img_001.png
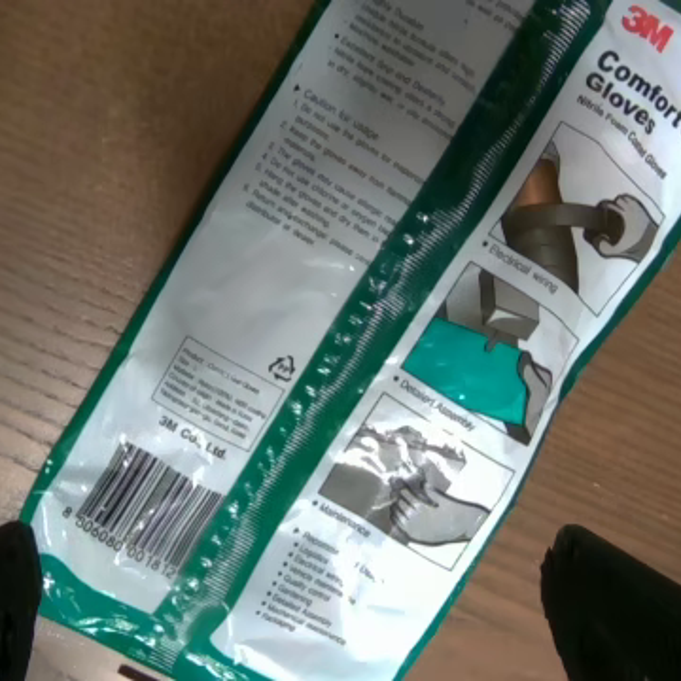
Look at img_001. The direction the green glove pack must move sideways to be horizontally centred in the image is left.
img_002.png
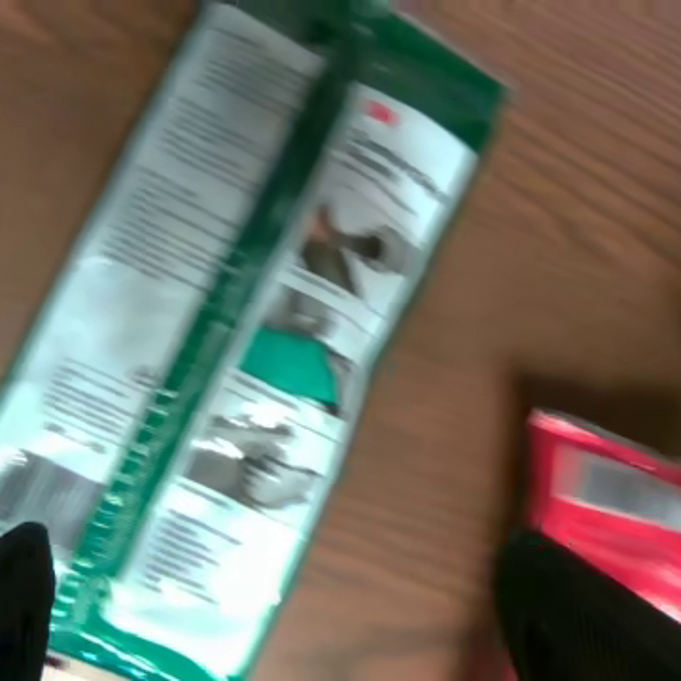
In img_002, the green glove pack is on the left.
